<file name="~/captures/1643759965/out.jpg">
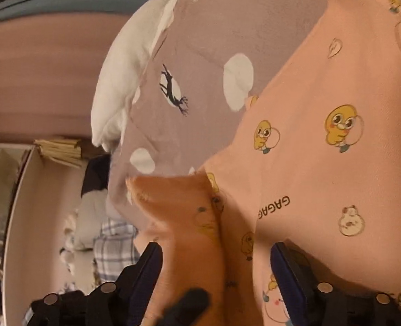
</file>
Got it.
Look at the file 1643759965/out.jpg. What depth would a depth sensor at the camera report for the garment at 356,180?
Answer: Maybe 78 mm.
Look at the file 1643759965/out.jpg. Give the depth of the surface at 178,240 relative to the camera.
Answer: That's 156 mm.
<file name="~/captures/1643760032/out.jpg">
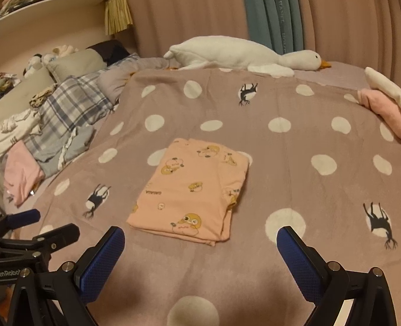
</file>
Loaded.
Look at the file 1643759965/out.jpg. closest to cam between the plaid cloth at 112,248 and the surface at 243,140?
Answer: The surface at 243,140 is nearer the lens.
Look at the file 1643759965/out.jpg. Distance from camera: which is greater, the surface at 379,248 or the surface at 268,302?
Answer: The surface at 268,302, it's more distant.
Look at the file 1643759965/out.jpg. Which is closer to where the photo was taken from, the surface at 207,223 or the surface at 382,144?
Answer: The surface at 382,144 is nearer.
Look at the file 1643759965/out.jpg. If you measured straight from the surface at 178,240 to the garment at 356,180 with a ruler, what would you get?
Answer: Looks like 130 mm.
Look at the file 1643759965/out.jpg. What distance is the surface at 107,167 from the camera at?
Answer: Maybe 1376 mm.
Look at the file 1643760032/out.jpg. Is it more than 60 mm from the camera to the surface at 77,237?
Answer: yep
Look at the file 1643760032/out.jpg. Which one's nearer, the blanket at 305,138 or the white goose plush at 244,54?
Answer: The blanket is nearer.
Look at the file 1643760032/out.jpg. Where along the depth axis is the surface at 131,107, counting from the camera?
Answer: Its depth is about 660 mm.
